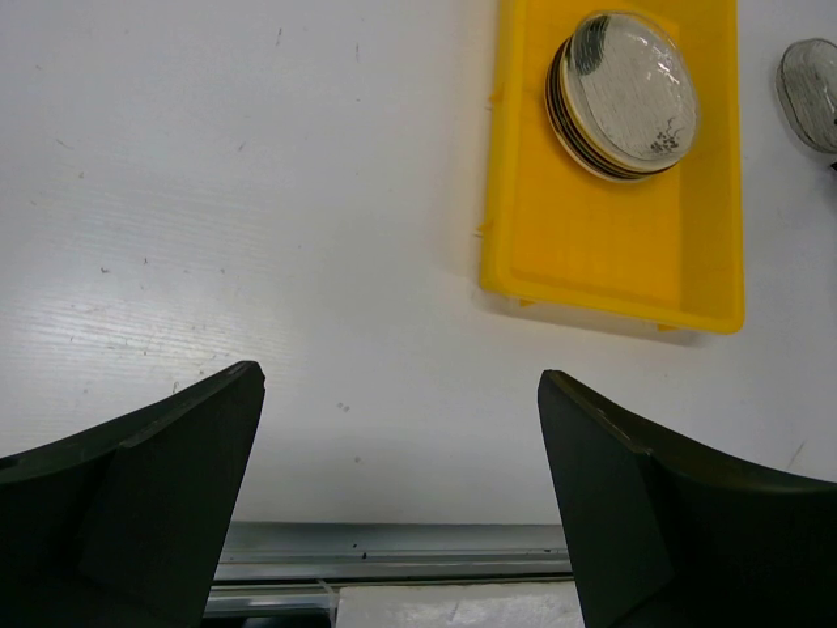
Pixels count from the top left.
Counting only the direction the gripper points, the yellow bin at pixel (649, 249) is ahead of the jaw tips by 29 cm.
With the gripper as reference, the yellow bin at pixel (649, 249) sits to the right.
